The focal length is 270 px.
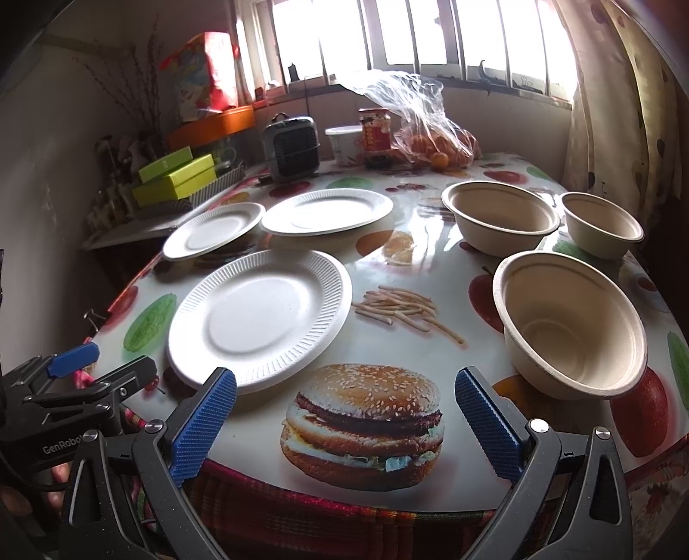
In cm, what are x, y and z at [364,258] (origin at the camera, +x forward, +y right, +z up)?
(26.8, 2.1, 3.5)

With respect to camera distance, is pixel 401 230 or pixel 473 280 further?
pixel 401 230

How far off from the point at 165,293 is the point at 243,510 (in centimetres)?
27.0

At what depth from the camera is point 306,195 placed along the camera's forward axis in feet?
1.319

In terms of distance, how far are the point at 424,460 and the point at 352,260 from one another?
0.198 metres

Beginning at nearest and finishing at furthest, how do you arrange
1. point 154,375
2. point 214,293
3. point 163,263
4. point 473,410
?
point 473,410
point 154,375
point 214,293
point 163,263

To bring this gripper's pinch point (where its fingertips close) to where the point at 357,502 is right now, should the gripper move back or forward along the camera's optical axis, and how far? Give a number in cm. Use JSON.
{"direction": "back", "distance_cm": 2.2}

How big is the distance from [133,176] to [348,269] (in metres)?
1.059

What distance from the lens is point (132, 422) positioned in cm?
15.3

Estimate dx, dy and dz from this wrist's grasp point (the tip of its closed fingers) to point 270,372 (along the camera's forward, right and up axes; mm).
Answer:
(37, -50, -16)

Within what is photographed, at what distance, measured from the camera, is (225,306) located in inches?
9.51

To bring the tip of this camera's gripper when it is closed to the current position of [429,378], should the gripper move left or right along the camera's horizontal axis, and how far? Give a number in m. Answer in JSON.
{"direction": "right", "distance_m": 0.054}

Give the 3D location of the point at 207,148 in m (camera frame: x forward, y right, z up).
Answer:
(0.650, -0.419, 0.445)

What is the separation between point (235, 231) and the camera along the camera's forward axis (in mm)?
363

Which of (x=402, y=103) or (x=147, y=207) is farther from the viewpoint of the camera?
(x=147, y=207)

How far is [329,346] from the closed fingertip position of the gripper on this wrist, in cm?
6.3

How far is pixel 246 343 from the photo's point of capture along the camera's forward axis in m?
0.202

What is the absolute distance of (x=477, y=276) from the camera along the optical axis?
226mm

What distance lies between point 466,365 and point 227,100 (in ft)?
3.003

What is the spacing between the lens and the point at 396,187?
0.418 meters

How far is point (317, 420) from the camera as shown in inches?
5.80

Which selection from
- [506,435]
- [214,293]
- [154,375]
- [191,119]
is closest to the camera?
[506,435]

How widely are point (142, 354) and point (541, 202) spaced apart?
45.8cm

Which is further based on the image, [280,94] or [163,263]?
[280,94]

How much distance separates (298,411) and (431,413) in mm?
81

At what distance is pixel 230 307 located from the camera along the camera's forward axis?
9.41 inches

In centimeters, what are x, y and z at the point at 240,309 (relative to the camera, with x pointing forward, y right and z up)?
(23.5, -9.6, -1.5)
